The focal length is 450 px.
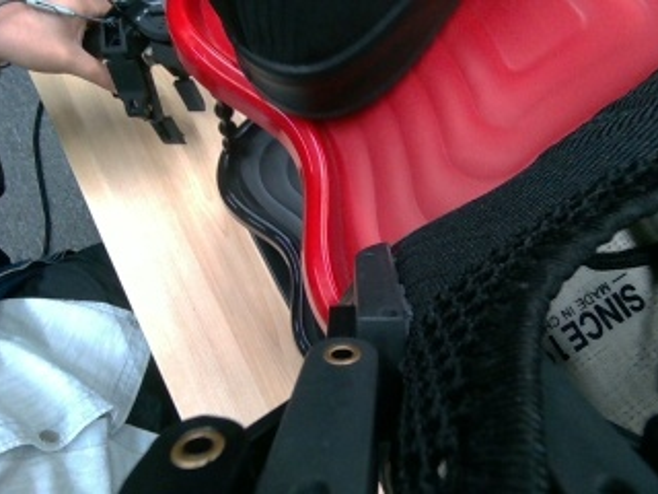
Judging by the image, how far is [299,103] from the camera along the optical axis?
0.203m

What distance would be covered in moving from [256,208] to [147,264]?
16.3 cm

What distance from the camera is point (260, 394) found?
487 mm

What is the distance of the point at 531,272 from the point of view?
0.074 m

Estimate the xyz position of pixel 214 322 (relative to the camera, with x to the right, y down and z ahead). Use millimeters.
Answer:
(-125, 83, 505)

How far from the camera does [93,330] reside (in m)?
0.553

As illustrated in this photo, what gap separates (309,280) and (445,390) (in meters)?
0.146

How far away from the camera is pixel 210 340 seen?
498 millimetres

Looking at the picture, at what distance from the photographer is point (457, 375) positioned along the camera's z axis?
0.066m

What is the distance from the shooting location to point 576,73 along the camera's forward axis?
187mm

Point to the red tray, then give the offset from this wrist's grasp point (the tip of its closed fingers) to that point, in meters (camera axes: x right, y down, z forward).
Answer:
[502,114], offset (0.063, -0.067, 0.087)

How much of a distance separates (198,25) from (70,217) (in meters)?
1.121

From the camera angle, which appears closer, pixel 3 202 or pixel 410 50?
pixel 410 50

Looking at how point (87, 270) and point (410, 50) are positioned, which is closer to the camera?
point (410, 50)

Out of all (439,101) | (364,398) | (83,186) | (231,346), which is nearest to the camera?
(364,398)

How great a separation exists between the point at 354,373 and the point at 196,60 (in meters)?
0.212

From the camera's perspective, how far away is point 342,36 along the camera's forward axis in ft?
0.573

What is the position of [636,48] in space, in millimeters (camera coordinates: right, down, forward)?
(129, -83, 177)
